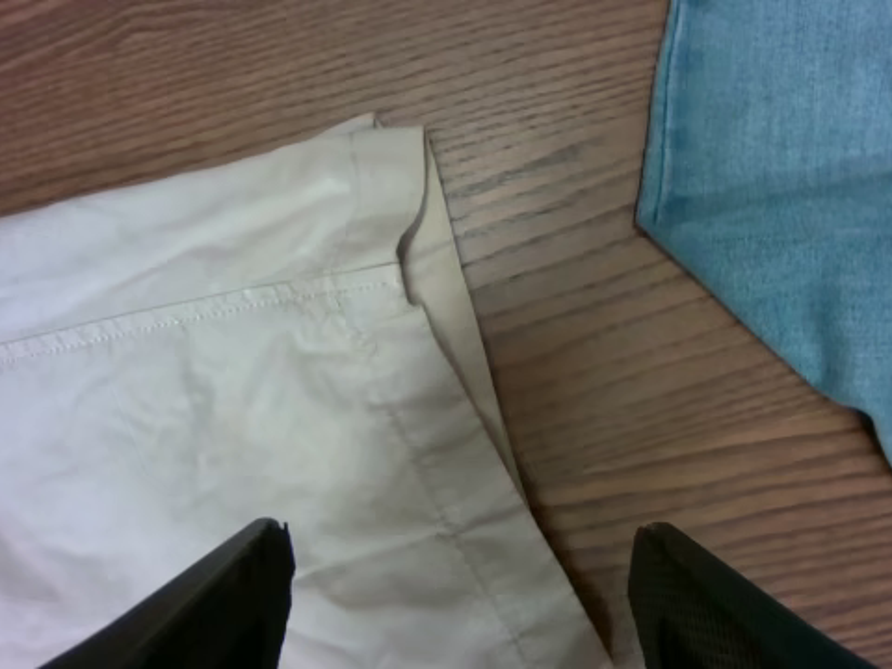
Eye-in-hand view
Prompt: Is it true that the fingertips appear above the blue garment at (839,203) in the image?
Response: No.

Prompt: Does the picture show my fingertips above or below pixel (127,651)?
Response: The fingertips appear above pixel (127,651) in the picture.

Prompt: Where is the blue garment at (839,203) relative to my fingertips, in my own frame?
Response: The move is 13.0 centimeters right, 2.6 centimeters up and 13.5 centimeters forward.

